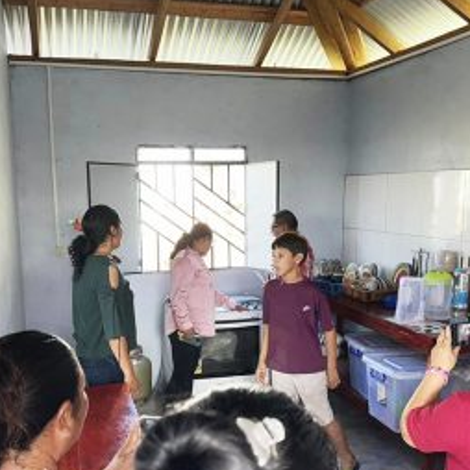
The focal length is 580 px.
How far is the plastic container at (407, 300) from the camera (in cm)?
349.0
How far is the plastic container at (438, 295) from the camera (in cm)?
339.0
